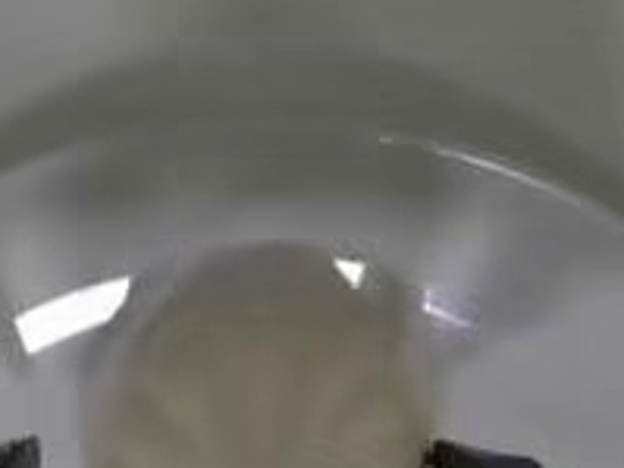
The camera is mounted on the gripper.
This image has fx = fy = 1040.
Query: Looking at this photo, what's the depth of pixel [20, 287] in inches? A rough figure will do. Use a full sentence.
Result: Pixel [20, 287] lies at roughly 9 in from the camera.
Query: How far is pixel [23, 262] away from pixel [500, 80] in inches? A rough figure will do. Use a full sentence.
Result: As the crow flies, pixel [23, 262] to pixel [500, 80] is 5 in.
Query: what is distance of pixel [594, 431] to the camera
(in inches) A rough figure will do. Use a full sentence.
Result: Pixel [594, 431] appears at a camera distance of 10 in.
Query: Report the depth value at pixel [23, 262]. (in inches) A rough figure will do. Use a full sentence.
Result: Pixel [23, 262] has a depth from the camera of 9 in.
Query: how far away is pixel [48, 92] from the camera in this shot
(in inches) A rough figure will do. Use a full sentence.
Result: Measured from the camera, pixel [48, 92] is 10 in away.
